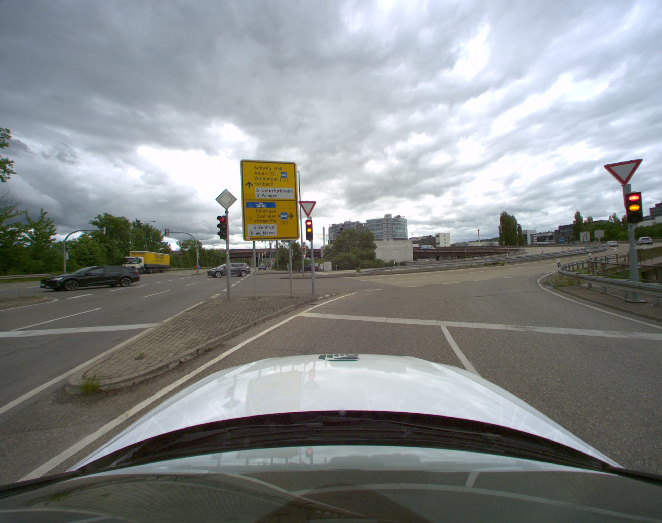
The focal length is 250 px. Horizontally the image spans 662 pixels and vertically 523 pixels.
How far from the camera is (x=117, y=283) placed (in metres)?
16.9

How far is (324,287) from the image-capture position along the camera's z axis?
14887 mm

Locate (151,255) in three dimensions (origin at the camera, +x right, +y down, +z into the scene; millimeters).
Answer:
(-35085, -828, 47119)

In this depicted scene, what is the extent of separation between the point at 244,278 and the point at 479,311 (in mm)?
22640

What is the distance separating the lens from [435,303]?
845 cm

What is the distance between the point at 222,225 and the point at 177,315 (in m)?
3.62

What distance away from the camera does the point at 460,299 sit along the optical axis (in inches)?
357

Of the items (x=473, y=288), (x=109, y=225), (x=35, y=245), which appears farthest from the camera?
(x=109, y=225)

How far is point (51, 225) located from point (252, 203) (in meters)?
38.4

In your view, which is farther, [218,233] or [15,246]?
[15,246]

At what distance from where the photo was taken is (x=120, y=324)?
251 inches

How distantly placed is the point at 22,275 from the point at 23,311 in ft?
93.3

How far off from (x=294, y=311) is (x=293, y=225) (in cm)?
423

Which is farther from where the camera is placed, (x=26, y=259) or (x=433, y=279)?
(x=26, y=259)

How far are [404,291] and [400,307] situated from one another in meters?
4.25

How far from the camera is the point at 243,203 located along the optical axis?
9960 millimetres

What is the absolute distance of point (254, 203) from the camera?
10.0m

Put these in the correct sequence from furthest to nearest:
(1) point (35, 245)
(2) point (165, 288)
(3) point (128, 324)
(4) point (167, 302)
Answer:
(1) point (35, 245), (2) point (165, 288), (4) point (167, 302), (3) point (128, 324)

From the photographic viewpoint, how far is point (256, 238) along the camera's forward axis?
10003mm

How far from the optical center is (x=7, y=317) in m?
7.61

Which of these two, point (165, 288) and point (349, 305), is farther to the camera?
point (165, 288)

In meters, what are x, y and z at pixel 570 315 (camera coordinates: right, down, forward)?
(6.12, 1.42, 6.45)

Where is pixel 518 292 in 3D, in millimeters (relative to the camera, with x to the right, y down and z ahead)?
(7815, 1372, 10575)
